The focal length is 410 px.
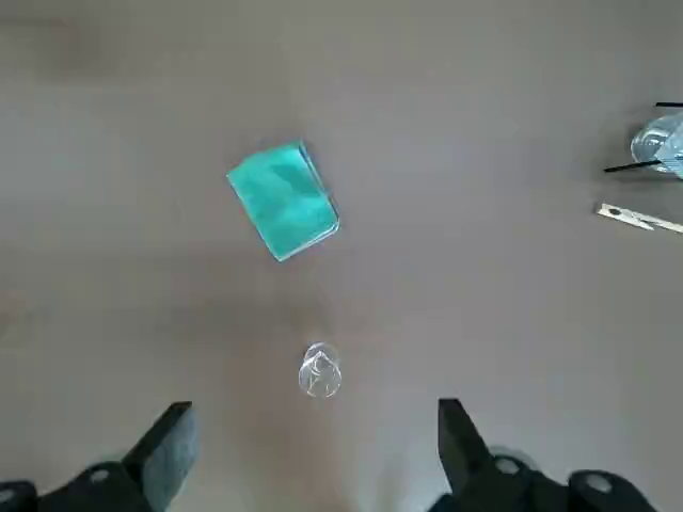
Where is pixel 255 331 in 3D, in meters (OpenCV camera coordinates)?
(-0.134, 0.113, 0.636)

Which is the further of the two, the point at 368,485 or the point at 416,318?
the point at 368,485

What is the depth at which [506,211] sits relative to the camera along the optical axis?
61.4cm

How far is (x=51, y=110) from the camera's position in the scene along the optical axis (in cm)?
58.2

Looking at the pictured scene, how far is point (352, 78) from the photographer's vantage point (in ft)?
1.904

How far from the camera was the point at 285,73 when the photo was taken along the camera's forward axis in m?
0.578

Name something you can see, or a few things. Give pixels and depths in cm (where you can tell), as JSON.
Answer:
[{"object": "small empty glass beaker", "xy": [318, 371]}, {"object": "green cloth", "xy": [283, 202], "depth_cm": 59.0}]

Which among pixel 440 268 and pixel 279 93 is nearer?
pixel 279 93

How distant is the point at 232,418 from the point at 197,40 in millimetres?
568

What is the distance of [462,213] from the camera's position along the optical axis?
2.014 feet

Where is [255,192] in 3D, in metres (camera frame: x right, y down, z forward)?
(-0.124, -0.093, 0.586)

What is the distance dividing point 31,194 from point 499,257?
2.297 ft

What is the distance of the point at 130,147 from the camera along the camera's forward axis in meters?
0.591

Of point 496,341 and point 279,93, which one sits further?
point 496,341

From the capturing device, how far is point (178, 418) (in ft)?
0.421

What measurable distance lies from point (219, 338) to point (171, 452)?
0.540 m

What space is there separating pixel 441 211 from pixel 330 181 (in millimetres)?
170

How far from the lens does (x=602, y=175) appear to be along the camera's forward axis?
60.8 centimetres
